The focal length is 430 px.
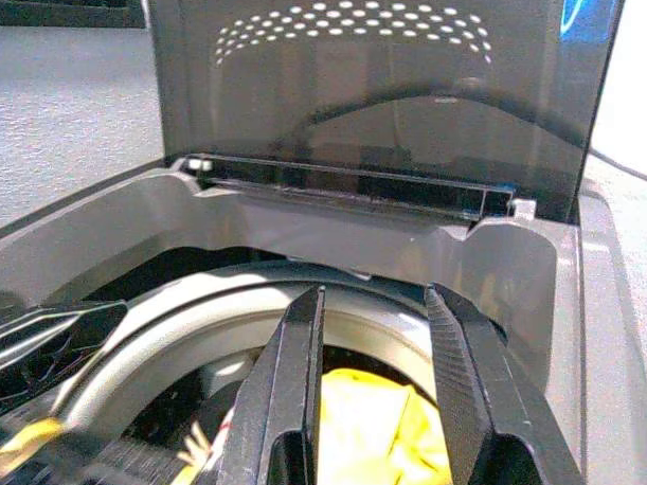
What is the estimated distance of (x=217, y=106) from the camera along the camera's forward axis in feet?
1.483

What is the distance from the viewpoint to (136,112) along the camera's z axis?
2.036 feet

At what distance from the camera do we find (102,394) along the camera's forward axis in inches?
16.56

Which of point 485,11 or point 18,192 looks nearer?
point 485,11

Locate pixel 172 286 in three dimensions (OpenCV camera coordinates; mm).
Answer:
(-173, 50, 490)

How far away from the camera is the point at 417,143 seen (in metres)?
0.370

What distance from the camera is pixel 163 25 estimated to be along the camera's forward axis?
44.2 cm

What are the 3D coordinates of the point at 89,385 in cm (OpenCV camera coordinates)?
(-22.7, 13.9, 41.5)

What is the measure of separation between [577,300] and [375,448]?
0.239m

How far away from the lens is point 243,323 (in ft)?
1.669

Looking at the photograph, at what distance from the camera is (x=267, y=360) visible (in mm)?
78

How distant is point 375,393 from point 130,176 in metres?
0.346

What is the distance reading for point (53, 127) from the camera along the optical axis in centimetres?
52.1

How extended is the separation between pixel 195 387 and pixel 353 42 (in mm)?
425

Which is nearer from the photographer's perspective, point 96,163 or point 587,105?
point 587,105

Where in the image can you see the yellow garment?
[358, 417]

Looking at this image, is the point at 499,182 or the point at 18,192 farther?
the point at 18,192

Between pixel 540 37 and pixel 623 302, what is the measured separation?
19.0cm
